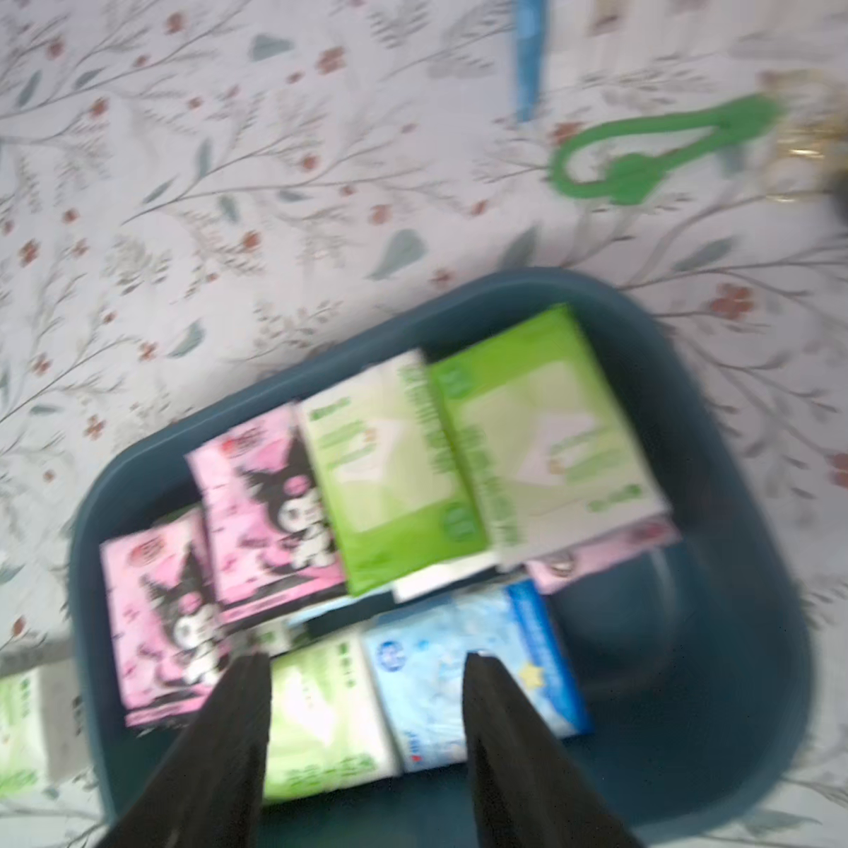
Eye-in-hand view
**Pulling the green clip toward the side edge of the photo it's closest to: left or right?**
right

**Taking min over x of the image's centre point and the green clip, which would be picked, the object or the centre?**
the centre

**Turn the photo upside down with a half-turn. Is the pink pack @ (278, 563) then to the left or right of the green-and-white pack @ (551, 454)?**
right

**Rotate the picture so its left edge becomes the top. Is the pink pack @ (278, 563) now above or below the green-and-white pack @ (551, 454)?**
above

